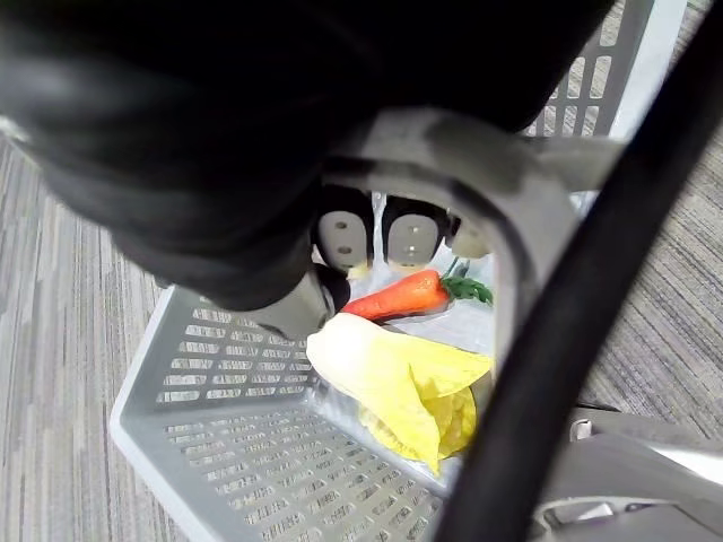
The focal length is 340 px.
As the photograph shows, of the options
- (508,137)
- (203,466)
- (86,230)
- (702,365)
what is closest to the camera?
(508,137)

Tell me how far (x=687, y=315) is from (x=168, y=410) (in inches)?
21.94

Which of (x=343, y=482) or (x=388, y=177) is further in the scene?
(x=343, y=482)

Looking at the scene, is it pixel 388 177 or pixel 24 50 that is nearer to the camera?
pixel 24 50

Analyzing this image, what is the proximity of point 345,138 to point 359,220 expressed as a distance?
28mm

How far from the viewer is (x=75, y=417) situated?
0.833m

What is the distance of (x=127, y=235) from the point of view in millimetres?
61

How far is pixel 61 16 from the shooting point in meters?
0.038

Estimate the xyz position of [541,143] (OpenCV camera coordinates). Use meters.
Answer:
(0.034, -0.026, 0.062)

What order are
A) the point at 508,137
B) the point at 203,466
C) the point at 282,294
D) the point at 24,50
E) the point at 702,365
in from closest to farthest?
the point at 24,50 < the point at 508,137 < the point at 282,294 < the point at 203,466 < the point at 702,365

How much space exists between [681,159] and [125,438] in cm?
31.9

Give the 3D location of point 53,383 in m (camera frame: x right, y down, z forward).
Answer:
(-0.777, 0.257, 0.882)

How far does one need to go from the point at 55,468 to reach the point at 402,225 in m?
1.101

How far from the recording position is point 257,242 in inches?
2.72

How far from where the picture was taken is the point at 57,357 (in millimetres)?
903

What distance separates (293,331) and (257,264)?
0.044 m

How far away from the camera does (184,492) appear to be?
0.224 m

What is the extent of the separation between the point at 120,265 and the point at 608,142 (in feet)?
3.680

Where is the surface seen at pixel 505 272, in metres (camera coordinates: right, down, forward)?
(0.029, -0.002, 0.064)

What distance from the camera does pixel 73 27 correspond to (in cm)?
3.8

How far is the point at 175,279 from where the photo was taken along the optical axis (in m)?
0.073

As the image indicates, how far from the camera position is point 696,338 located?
381 mm

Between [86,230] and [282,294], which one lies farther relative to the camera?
[86,230]
